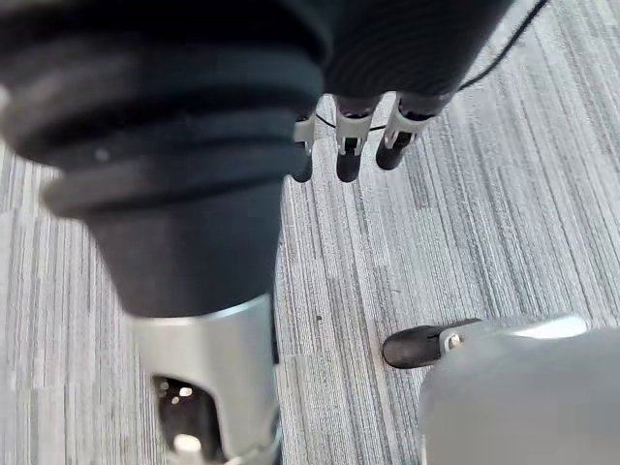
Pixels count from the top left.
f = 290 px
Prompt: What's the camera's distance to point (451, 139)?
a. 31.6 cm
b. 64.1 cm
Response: b

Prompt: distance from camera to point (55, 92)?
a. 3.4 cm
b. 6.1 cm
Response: b

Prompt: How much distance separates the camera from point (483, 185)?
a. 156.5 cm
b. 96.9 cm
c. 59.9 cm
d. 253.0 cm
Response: c

